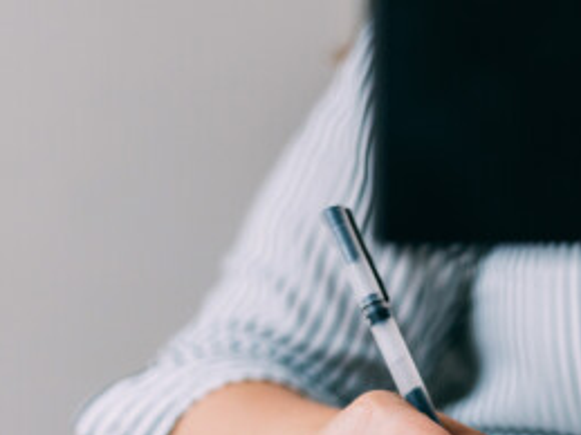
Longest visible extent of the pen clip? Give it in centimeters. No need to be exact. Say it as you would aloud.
four centimetres
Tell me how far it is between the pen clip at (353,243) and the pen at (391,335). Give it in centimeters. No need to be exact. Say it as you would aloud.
three centimetres
